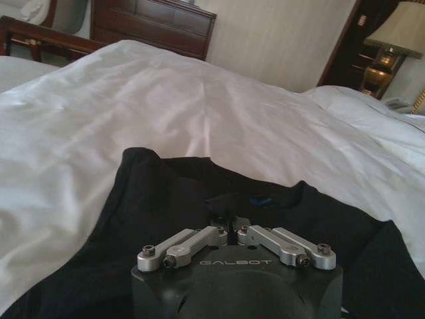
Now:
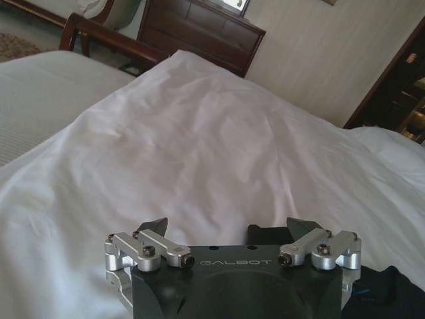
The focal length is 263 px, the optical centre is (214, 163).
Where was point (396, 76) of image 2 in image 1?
[351, 40]
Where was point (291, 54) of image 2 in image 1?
[247, 34]
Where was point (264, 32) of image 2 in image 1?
[215, 15]
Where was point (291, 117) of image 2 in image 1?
[233, 83]
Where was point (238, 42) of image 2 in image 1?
[192, 30]
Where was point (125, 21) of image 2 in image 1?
[76, 25]
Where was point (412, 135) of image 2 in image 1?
[370, 92]
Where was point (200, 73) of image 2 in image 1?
[138, 54]
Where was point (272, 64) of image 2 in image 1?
[231, 47]
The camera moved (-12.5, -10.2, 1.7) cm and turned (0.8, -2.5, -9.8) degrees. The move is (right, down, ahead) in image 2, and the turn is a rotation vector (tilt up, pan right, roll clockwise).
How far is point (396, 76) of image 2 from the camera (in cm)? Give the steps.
Same point in image 1: (351, 40)
Lens distortion: small
Corrected for the turn = (351, 40) rotated by (-0.8, 2.5, 9.8) degrees = (384, 68)
Parallax in x = 384 - 396 = -12 px
Pixels from centre = 384 - 214 = 170 px
Depth = (focal length * move right - pixels from centre * move ahead) / parallax = (263 * (-12.5) - 170 * 1.7) / (-12) = (-3287.5 - 289) / (-12) = -3576.5 / (-12) = 298.0 cm
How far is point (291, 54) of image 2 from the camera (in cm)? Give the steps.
Same point in image 1: (247, 34)
Lens distortion: small
Corrected for the turn = (247, 34) rotated by (-0.8, 2.5, 9.8) degrees = (280, 46)
Parallax in x = 280 - 291 = -11 px
Pixels from centre = 280 - 214 = 66 px
Depth = (focal length * move right - pixels from centre * move ahead) / parallax = (263 * (-12.5) - 66 * 1.7) / (-11) = (-3287.5 - 112.2) / (-11) = -3399.7 / (-11) = 309.1 cm
